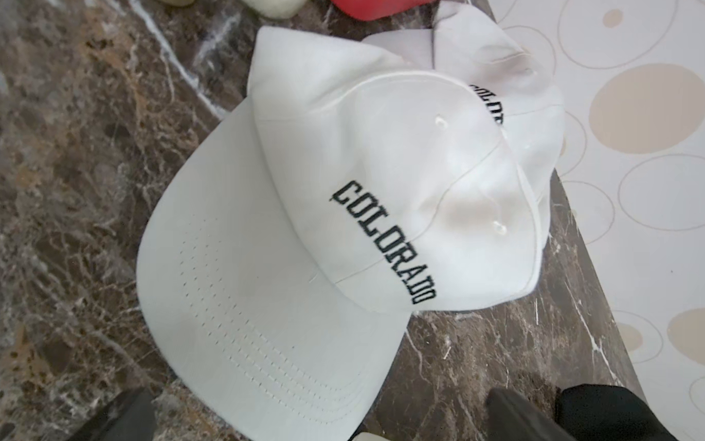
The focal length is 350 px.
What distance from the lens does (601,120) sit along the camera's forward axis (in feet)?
1.588

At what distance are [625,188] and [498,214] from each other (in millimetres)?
425

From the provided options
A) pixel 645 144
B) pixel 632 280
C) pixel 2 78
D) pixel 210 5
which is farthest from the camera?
pixel 632 280

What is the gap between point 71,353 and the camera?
0.127 m

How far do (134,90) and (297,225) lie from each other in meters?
0.100

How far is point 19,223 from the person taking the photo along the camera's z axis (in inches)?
4.75

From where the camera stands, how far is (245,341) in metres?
0.155

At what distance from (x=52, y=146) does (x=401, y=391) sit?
23.9 cm

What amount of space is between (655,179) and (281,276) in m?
0.536

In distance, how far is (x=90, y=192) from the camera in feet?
0.452

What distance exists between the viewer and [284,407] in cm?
16.4

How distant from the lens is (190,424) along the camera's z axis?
154mm

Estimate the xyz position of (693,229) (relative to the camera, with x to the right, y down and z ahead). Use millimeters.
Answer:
(436, 10, 497)

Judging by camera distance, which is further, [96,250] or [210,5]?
[210,5]

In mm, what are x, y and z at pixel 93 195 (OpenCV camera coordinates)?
(-113, -10, 138)

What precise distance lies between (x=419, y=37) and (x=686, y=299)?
53.6 cm

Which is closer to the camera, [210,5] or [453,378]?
[210,5]

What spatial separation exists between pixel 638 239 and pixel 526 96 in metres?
0.367

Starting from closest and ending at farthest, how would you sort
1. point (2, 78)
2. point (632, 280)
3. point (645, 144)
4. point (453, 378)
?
point (2, 78) < point (453, 378) < point (645, 144) < point (632, 280)

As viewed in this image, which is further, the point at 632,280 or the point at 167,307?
the point at 632,280

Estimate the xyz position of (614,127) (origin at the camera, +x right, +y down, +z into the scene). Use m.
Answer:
(0.335, -0.113, 0.482)

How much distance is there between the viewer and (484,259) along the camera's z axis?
0.189 m

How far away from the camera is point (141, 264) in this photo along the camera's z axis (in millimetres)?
141
